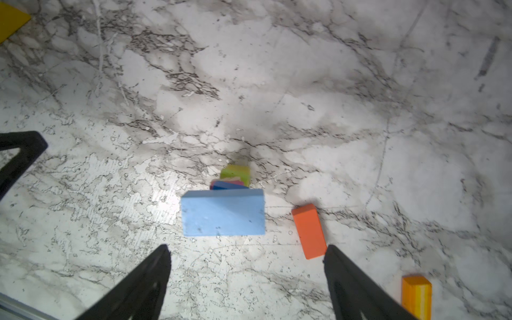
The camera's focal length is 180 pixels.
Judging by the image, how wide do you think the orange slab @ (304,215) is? 2.9 cm
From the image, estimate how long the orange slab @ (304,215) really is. 6.3 cm
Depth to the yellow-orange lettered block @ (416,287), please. 23.0 cm
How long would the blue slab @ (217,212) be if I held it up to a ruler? 6.0 cm
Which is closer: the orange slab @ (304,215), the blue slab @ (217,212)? the blue slab
